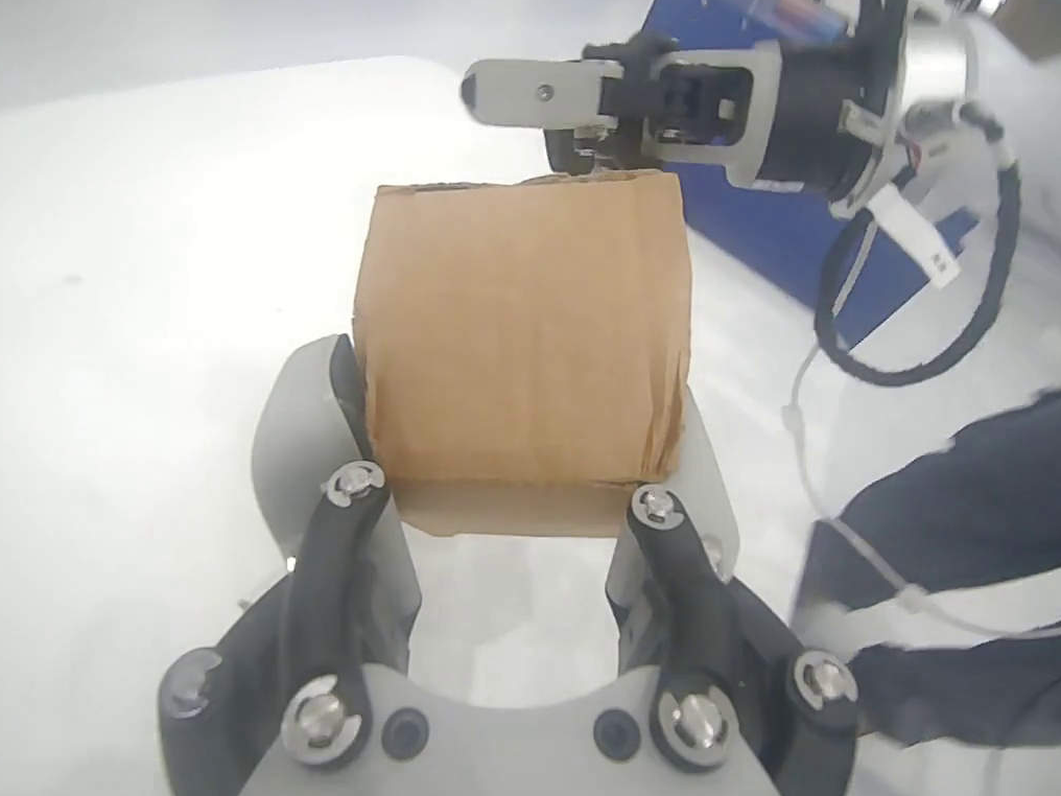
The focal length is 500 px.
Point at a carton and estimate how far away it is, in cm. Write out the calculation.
Pixel: (520, 318)
Opposite edges: (522, 184), (522, 533)
Size in the image = 533 - 184 = 349 px
Physical size ≈ 8.8 cm
Distance from the camera = focal length · physical size / size in the image = 500 · 8.8 / 349 = 12.6 cm
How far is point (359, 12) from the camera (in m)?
2.287
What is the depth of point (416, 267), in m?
0.121
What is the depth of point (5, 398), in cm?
21.3
